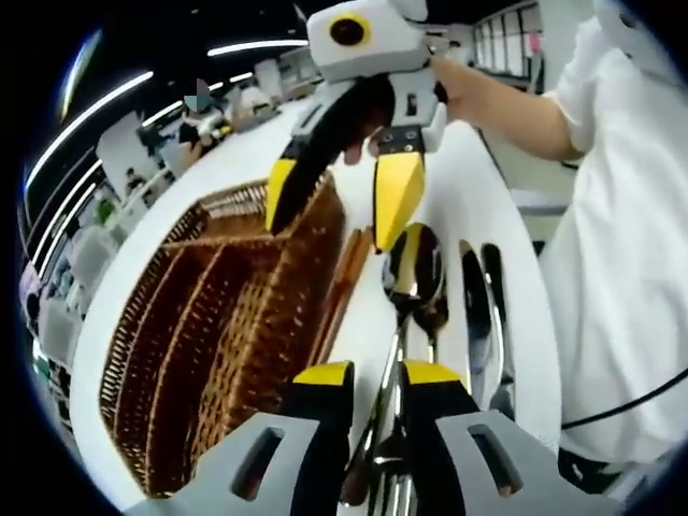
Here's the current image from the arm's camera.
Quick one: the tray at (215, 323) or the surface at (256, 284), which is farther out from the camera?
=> surface at (256, 284)
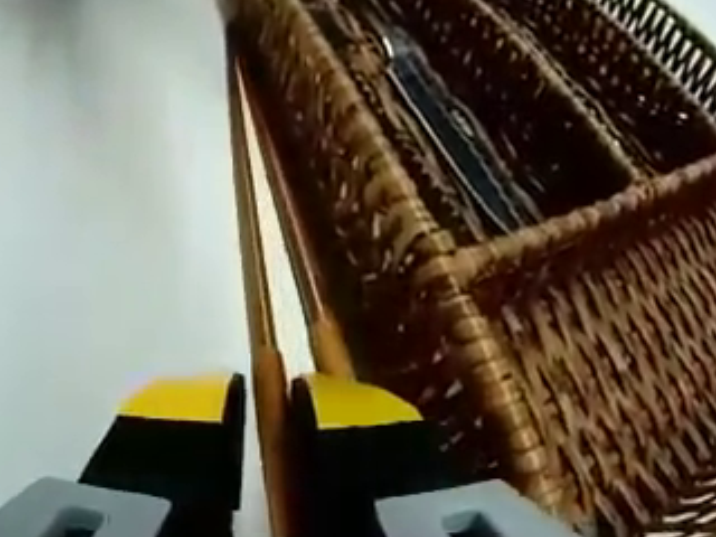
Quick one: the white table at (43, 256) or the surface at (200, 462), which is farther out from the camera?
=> white table at (43, 256)
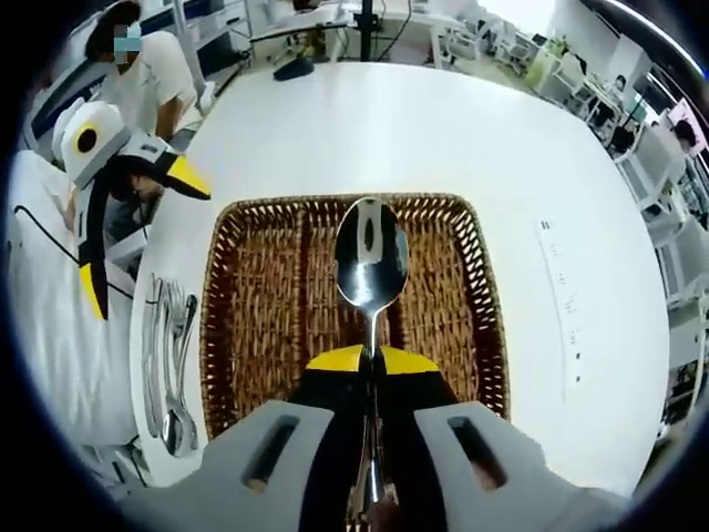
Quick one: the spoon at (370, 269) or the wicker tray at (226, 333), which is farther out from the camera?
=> wicker tray
